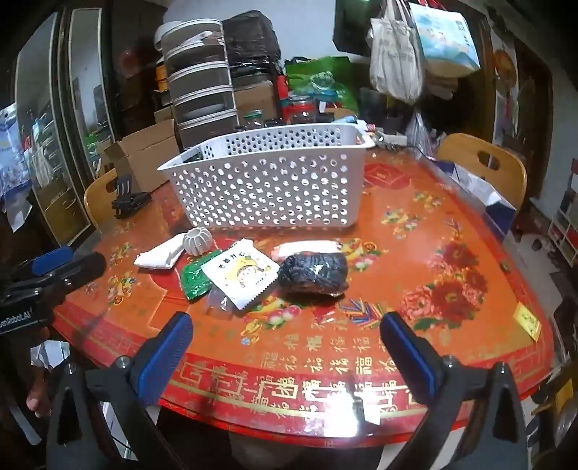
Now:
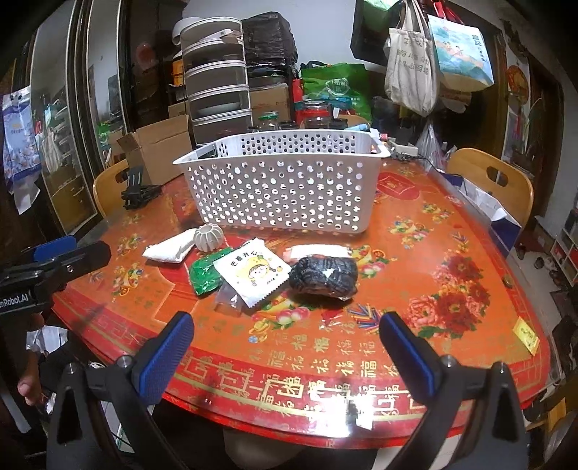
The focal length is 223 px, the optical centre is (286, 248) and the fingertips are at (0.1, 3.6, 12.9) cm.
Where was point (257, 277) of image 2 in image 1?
[245, 279]
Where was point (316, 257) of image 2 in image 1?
[303, 254]
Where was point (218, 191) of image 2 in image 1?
[204, 193]
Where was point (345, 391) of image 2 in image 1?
[340, 390]
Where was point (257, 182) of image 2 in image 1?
[241, 182]
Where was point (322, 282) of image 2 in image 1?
[310, 279]
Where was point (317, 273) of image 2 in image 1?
[305, 271]
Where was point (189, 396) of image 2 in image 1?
[186, 401]
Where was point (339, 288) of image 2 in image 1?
[328, 284]
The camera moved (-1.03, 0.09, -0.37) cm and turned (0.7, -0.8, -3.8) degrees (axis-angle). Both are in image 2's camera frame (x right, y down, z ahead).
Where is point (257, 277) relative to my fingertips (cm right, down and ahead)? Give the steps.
Match in image 1: (245, 279)
Lens distortion: small
Without the rotation = (245, 279) rotated by (-0.7, 0.8, 3.8) degrees = (246, 279)
Disparity in x = 246 − 257 = -11 px
Pixels from centre = 246 − 286 = -40 px
Depth = (focal length × move right − pixels from centre × move ahead) / disparity = (223 × (-1.03) − (-40) × (-0.37)) / (-11) = (-229.69 − 14.8) / (-11) = -244.49 / (-11) = 22.2 cm
Right of the camera = (x − centre x) × depth / focal length = (257 − 286) × 22.2 / 223 = -2.9 cm
Down from the camera = (y − centre y) × depth / focal length = (277 − 248) × 22.2 / 223 = 2.9 cm
From the fingertips = (right, down, depth) − fingertips = (-2.9, 2.9, 22.2) − (0.1, 3.6, 12.9) = (-3.0, -0.7, 9.3) cm
Between the fingers? no
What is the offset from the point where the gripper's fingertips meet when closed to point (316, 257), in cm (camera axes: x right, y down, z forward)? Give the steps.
Match in image 1: (303, 254)
Lens distortion: small
Without the rotation = (303, 254) rotated by (-0.7, 0.8, 3.8) degrees = (306, 258)
Disparity in x = 306 − 316 = -10 px
Pixels from centre = 306 − 286 = 20 px
Depth = (focal length × move right − pixels from centre × move ahead) / disparity = (223 × (-1.03) − 20 × (-0.37)) / (-10) = (-229.69 − (-7.4)) / (-10) = -222.29 / (-10) = 22.2 cm
Right of the camera = (x − centre x) × depth / focal length = (316 − 286) × 22.2 / 223 = 3.0 cm
Down from the camera = (y − centre y) × depth / focal length = (257 − 248) × 22.2 / 223 = 0.9 cm
From the fingertips = (right, down, depth) − fingertips = (3.0, 0.9, 22.2) − (0.1, 3.6, 12.9) = (2.9, -2.7, 9.3) cm
Between the fingers? no
